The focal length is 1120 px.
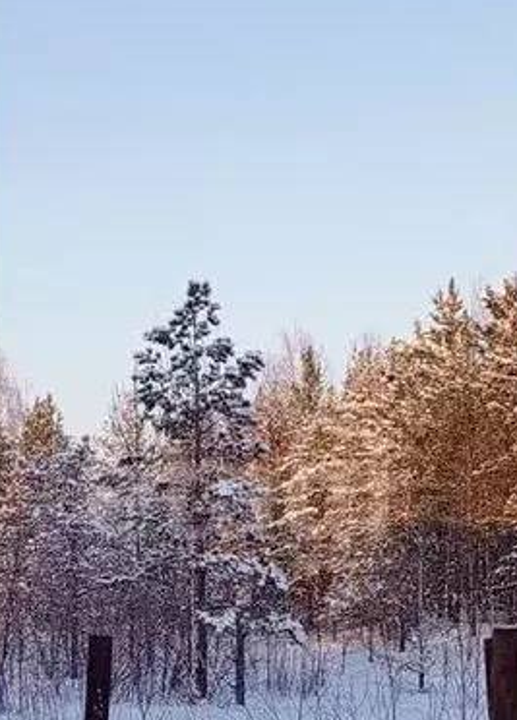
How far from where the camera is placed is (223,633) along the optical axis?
60.0 ft

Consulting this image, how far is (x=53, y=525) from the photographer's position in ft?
82.7

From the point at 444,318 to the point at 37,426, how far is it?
562 inches

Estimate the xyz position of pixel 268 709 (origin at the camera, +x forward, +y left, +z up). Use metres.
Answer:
(8.77, -0.08, -2.81)

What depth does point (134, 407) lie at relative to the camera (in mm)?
26703

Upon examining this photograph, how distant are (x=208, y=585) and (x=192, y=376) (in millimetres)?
3566

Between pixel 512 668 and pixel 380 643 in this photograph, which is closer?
pixel 512 668

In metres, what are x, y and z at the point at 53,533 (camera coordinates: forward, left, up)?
(24.87, 4.63, -3.88)

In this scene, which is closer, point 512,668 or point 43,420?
point 512,668

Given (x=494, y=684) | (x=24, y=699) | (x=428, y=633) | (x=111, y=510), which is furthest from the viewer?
(x=428, y=633)

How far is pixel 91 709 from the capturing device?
232 inches

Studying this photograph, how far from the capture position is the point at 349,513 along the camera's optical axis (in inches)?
1147

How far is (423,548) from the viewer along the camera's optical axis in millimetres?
27153

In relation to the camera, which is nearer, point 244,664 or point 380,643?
point 244,664

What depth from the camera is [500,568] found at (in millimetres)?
27554

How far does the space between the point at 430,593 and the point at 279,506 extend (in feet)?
26.1

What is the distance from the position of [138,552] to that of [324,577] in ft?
46.8

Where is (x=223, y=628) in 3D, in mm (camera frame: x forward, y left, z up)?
(17529, 556, -4272)

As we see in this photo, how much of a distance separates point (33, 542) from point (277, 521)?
27.5 feet

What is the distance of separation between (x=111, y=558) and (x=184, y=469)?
15.1 ft

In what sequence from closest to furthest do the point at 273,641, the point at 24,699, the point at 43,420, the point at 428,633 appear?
the point at 24,699, the point at 273,641, the point at 428,633, the point at 43,420

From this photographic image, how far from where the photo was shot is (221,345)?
19.2 meters

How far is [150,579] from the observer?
781 inches
